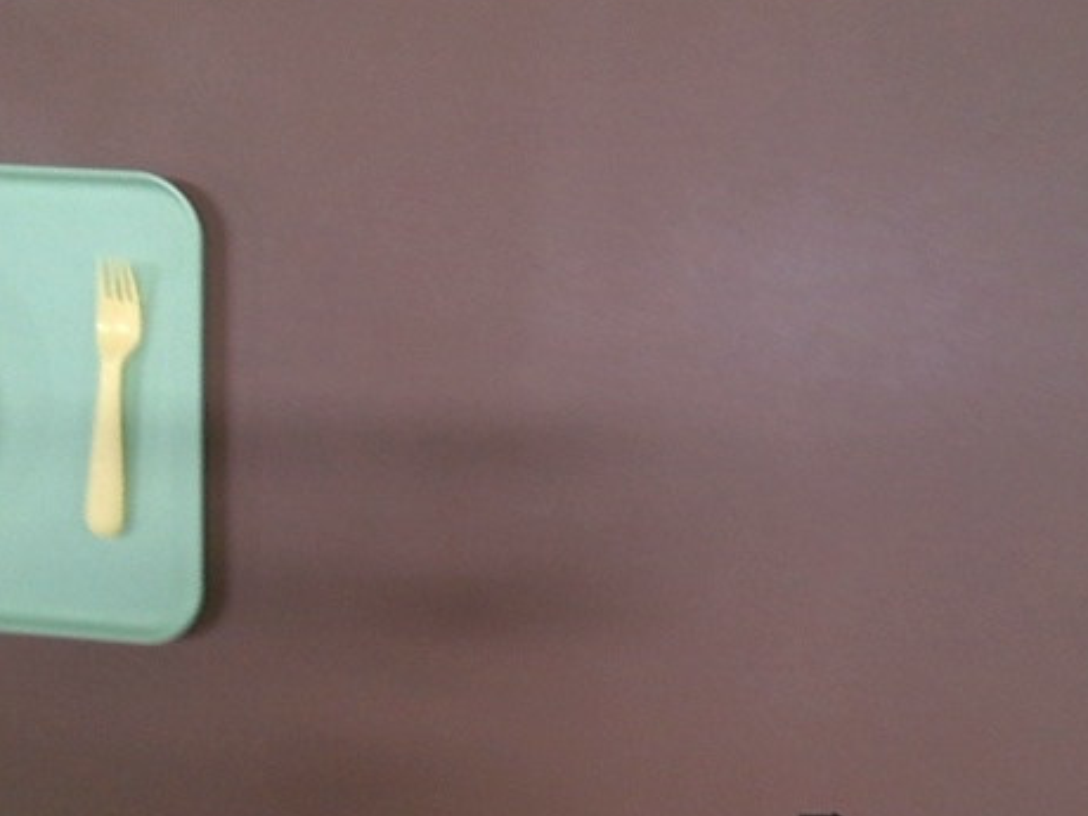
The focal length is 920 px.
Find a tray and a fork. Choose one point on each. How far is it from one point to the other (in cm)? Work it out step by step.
Tray: pixel (20, 599), depth ≈ 54.5 cm
Fork: pixel (114, 400), depth ≈ 51.6 cm
Gap across the image ≈ 13.7 cm
Depth gap = 54.5 - 51.6 = 2.9 cm
Distance = √(gap across the image² + depth gap²) = √(13.7² + 2.9²) = 14.0 cm
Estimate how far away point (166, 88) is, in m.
0.49
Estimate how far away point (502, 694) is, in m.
0.53
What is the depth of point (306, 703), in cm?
54.3
